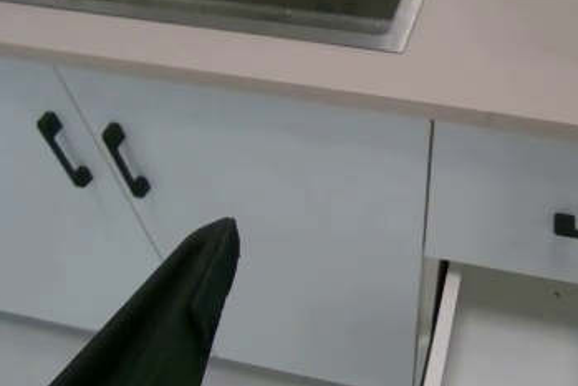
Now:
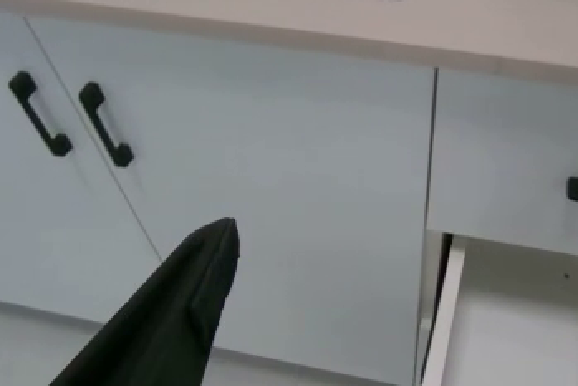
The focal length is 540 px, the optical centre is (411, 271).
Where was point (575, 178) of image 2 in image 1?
[561, 214]
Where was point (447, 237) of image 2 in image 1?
[444, 264]
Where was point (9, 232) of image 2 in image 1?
[27, 252]
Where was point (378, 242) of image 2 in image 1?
[379, 267]
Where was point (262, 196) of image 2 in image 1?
[270, 225]
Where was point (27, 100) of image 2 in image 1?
[53, 137]
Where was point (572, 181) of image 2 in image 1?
[558, 217]
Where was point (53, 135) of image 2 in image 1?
[75, 167]
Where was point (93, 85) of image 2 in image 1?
[115, 125]
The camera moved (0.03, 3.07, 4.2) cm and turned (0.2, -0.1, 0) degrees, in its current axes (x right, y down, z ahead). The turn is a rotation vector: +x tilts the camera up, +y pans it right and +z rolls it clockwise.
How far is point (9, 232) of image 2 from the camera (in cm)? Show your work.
Match in image 1: (27, 252)
Lens distortion: too large to triangulate
Depth ≈ 78.1 cm
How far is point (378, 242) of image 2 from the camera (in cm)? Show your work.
Match in image 1: (379, 267)
Lens distortion: small
Corrected for the turn = (379, 267) rotated by (-0.2, 0.1, 0) degrees = (380, 269)
Disparity in y = 269 − 242 = 27 px
Pixels from centre = 269 − 271 = -2 px
Depth = (focal length × move down − pixels from centre × move ahead) / disparity = (540 × 3.07 − (-2) × 4.2) / 27 = (1657.8 − (-8.4)) / 27 = 1666.2 / 27 = 61.7 cm
